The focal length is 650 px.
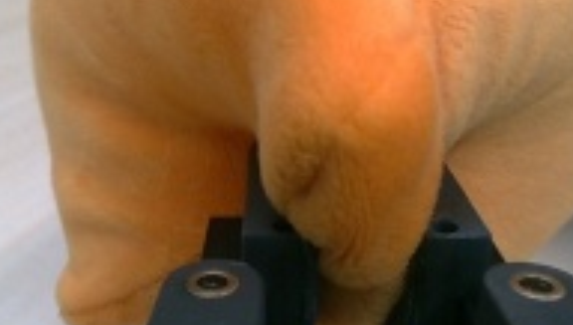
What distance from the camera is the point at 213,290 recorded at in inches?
2.91

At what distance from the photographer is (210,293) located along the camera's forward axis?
0.232ft

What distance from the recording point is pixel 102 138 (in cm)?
9.9

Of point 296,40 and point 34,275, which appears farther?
point 34,275

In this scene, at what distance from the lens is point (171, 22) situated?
0.081 metres

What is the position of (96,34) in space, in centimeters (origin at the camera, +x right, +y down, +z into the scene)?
(-2.6, -1.8, 8.8)

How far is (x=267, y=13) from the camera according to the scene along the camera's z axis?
0.237ft

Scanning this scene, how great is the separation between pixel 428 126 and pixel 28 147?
25.0cm

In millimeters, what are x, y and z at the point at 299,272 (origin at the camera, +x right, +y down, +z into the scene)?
(2, 13, 79)

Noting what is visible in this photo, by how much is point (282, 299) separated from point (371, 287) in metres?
0.013

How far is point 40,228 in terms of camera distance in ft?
0.828

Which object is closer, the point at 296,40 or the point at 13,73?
the point at 296,40

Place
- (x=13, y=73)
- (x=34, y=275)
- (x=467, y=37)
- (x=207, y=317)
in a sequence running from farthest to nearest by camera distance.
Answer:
(x=13, y=73), (x=34, y=275), (x=467, y=37), (x=207, y=317)

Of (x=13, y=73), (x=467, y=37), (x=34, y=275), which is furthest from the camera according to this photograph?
(x=13, y=73)

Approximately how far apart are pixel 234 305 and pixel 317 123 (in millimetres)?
21

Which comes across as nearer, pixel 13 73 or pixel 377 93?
pixel 377 93

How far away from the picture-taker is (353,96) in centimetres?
6.8

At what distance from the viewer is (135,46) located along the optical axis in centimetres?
8.7

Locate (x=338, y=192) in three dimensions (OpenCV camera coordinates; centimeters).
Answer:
(0.6, 0.3, 7.4)

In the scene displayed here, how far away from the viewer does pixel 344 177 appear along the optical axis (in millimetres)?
72

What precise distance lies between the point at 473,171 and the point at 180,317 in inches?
2.44

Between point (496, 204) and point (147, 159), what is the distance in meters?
0.063
